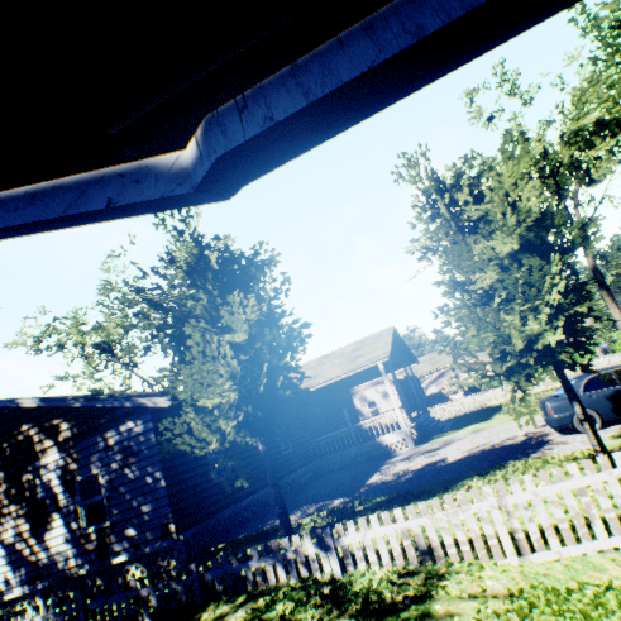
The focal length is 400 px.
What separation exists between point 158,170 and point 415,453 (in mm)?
17728

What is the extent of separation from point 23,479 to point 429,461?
1334 cm

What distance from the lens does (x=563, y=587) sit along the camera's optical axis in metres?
5.09

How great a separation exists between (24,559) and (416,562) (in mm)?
12877

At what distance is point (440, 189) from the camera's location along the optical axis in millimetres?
8517

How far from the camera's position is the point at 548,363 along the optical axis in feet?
22.7

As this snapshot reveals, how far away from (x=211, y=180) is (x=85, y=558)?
48.5ft

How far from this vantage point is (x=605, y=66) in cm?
821

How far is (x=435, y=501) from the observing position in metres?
6.32

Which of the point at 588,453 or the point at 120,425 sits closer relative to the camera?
the point at 588,453

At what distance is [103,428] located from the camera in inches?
505

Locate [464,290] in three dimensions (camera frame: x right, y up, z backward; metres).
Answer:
(3.18, 0.42, -8.06)

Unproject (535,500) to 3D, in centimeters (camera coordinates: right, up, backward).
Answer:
(332, -278, -581)

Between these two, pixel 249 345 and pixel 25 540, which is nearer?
pixel 249 345

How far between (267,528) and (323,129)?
40.3 feet

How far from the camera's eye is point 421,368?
4738cm

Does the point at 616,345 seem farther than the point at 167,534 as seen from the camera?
Yes

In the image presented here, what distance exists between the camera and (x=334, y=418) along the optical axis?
25.5 metres

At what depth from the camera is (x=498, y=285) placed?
6657 millimetres

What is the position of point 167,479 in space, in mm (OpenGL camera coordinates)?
(-3955, -4733, -11836)

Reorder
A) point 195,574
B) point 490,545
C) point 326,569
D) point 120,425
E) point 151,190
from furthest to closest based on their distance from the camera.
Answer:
point 120,425 → point 195,574 → point 326,569 → point 490,545 → point 151,190

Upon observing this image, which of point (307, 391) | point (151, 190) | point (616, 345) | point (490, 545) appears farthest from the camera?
point (616, 345)

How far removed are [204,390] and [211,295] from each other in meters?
2.39
